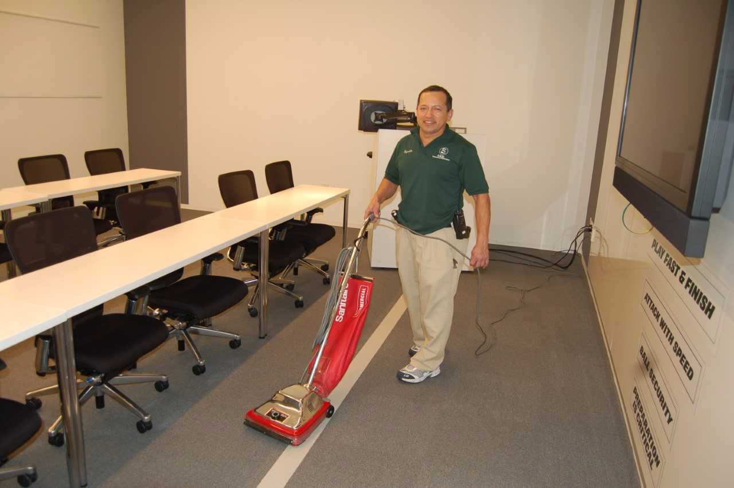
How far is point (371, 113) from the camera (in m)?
5.113
